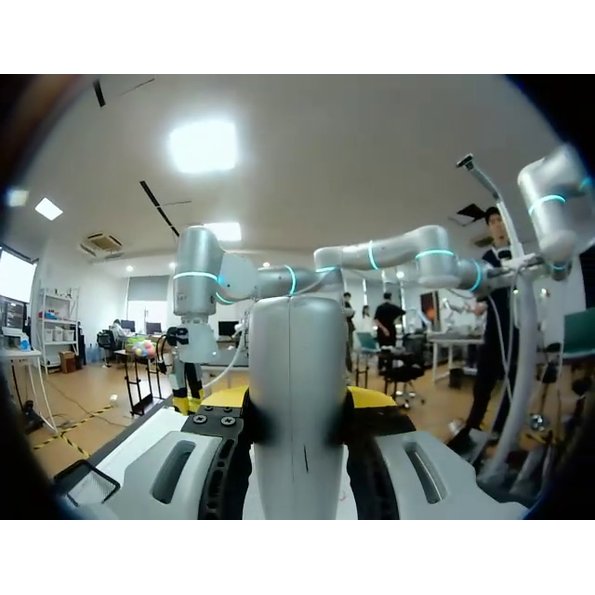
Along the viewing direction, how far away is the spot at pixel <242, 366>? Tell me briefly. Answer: Estimated at 4.6 ft.
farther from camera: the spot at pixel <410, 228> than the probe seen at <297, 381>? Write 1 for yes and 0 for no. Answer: 1
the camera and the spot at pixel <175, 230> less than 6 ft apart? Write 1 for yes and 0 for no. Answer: 0
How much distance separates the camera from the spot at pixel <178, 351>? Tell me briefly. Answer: Estimated at 1.1 ft.
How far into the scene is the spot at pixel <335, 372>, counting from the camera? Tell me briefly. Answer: Depth: 0.3 ft.
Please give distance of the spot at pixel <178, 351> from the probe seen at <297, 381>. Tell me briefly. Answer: Roughly 1.2 ft.
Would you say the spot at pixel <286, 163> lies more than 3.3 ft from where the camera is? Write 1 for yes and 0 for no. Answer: 1
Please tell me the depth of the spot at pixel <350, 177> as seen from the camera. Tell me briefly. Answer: Around 6.2 ft.
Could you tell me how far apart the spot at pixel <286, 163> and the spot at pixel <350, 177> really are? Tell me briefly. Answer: Roughly 2.4 ft.
